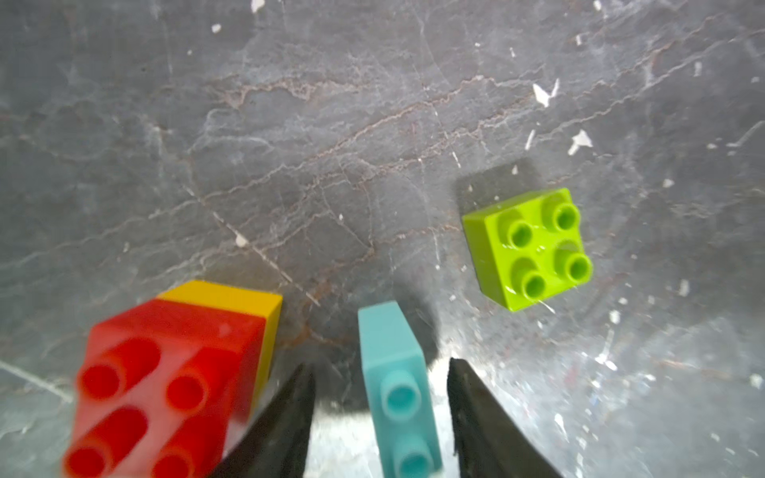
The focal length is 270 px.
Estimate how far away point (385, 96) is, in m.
0.099
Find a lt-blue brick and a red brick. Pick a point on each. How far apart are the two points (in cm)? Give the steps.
Lt-blue brick: at (389, 330), depth ≈ 8.1 cm
Red brick: at (165, 385), depth ≈ 5.5 cm
Gap across the image ≈ 4.7 cm
Depth gap = 8.1 - 5.5 = 2.6 cm
Total distance = sqrt(gap across the image^2 + depth gap^2) = sqrt(4.7^2 + 2.6^2) = 5.4 cm
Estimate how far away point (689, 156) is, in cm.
11.7
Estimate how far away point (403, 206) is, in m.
0.102
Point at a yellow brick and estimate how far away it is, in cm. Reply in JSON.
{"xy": [232, 296], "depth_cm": 8.8}
